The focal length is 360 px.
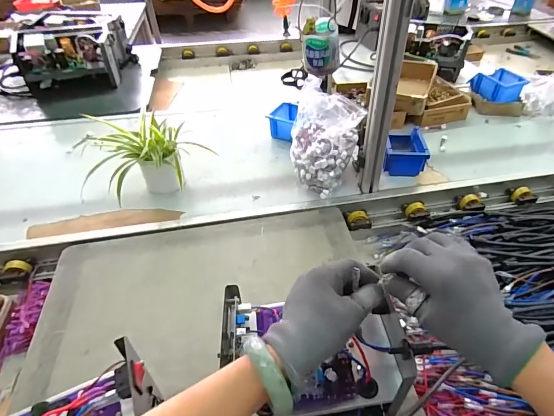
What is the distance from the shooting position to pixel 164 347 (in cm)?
63.2

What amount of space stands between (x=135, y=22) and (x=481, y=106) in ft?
5.964

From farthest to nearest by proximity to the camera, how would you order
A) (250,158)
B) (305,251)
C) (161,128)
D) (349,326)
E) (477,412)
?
(250,158), (161,128), (305,251), (477,412), (349,326)

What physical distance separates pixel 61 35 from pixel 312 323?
1390mm

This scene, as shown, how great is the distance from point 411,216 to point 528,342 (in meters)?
0.567

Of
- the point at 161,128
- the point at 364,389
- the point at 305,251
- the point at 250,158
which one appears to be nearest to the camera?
the point at 364,389

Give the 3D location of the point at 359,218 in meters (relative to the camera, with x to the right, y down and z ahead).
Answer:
(0.197, 0.024, 0.826)

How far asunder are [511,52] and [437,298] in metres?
1.893

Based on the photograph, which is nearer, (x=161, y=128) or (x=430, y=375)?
(x=430, y=375)

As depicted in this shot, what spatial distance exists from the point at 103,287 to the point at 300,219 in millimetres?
415

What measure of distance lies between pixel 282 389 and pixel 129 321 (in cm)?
46.4

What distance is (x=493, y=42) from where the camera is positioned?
1.720 meters

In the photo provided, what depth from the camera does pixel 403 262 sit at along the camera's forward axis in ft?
1.091

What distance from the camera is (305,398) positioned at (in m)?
0.404

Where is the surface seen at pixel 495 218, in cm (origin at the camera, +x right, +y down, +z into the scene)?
(52.6, 2.4, 81.5)

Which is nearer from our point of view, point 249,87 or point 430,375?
point 430,375

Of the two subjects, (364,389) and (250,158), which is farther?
(250,158)

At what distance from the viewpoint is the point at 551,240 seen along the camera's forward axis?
2.527 ft

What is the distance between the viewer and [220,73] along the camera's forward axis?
160.1cm

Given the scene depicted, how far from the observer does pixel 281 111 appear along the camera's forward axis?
1.076 m

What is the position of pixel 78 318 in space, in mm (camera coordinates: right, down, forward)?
(-353, 199, 671)

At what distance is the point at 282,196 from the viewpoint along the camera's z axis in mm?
877

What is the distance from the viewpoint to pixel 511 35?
1.735 metres
